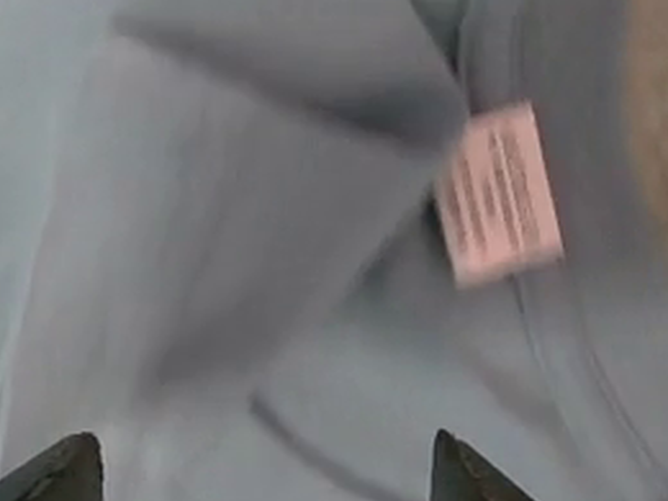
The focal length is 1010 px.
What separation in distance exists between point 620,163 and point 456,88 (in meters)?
0.033

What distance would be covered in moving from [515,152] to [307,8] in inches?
1.64

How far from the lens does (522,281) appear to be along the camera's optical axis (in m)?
0.185

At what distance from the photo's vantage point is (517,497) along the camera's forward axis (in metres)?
0.117

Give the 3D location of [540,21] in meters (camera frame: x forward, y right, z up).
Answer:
(0.172, 0.034, 0.038)

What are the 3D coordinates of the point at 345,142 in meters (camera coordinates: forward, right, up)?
(0.174, 0.002, 0.018)

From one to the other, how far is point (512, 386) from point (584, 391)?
1.4 cm

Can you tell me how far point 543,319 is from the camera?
18.8 cm

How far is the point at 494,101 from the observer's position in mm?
175

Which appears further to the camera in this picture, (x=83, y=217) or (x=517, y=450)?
(x=517, y=450)

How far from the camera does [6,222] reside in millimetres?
172

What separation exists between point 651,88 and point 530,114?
0.076 feet

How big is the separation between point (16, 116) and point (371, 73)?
0.194ft

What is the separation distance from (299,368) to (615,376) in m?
0.060

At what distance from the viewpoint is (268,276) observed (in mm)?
180

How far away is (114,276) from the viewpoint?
177 mm

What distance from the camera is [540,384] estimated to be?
191mm

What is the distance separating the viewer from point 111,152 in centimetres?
17.1

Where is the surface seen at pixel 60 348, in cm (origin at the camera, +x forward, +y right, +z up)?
(17.9, -4.9, -1.8)
